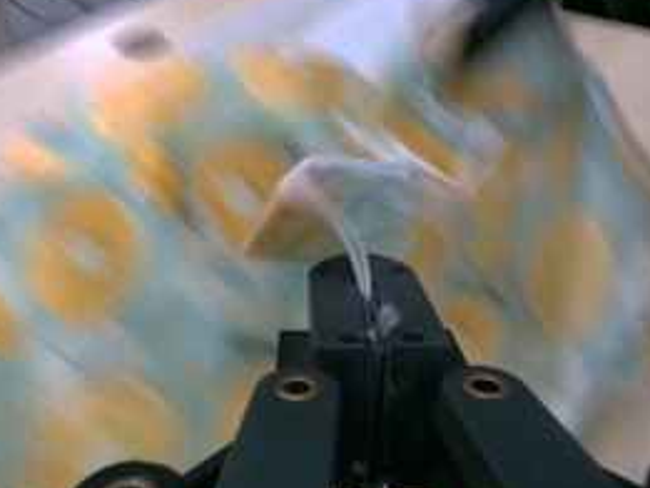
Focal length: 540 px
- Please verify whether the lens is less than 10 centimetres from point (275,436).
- yep
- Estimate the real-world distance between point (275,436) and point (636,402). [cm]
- 24.5 centimetres
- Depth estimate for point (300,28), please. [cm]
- 50.2 centimetres
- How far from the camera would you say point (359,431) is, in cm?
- 8.1 centimetres
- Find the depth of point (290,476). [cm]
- 5.6 centimetres
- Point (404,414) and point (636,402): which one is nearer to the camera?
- point (404,414)
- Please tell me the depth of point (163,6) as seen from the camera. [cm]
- 60.9 centimetres
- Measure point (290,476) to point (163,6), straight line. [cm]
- 65.0 centimetres
